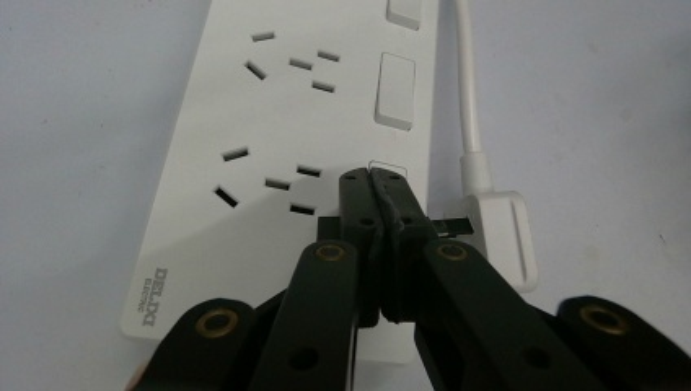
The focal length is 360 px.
Prompt: Camera distance of the rocker switch? In cm, please. Roughly is fine. Answer in JSON.
Response: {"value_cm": 13}

